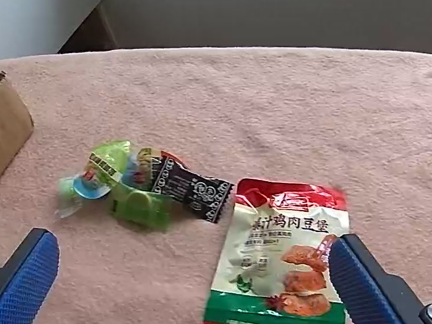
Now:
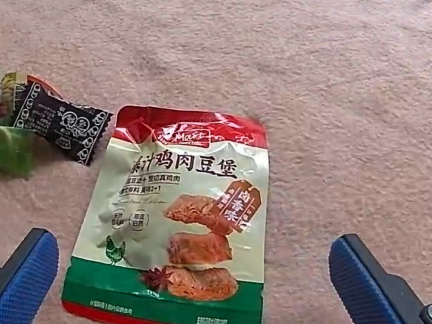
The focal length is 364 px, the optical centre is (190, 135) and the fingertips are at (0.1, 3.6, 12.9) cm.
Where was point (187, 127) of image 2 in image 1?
[292, 195]
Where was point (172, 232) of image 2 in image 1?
[286, 270]
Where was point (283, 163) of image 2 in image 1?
[357, 221]
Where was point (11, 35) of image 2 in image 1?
[125, 106]
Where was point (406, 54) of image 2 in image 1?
out of view
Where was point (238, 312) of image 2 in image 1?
[330, 323]
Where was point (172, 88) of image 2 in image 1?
[275, 164]
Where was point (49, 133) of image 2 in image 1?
[184, 198]
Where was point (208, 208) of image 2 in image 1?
[311, 254]
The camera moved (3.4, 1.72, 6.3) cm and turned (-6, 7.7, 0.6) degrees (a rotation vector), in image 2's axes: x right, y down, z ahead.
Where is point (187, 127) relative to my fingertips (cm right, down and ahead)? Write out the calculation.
In image 1: (292, 195)
Lens distortion: too large to triangulate
Depth by eye: about 16.0 cm
Right of the camera = (x - centre x) * depth / focal length = (187 - 190) * 16.0 / 364 = -0.1 cm
Down from the camera = (y - centre y) * depth / focal length = (127 - 135) * 16.0 / 364 = -0.4 cm
From the fingertips = (right, down, depth) - fingertips = (-0.1, -0.4, 16.0) - (0.1, 3.6, 12.9) = (-0.2, -4.0, 3.1) cm
If I closed now, would that point be between the fingertips? no
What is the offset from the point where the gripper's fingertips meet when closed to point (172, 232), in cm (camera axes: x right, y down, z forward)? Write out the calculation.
In image 1: (286, 270)
Lens distortion: too large to triangulate
Depth by eye: about 13.0 cm
Right of the camera = (x - centre x) * depth / focal length = (172 - 190) * 13.0 / 364 = -0.6 cm
Down from the camera = (y - centre y) * depth / focal length = (232 - 135) * 13.0 / 364 = 3.5 cm
From the fingertips = (right, down, depth) - fingertips = (-0.6, 3.5, 13.0) - (0.1, 3.6, 12.9) = (-0.7, -0.1, 0.1) cm
If I closed now, would that point be between the fingertips? yes
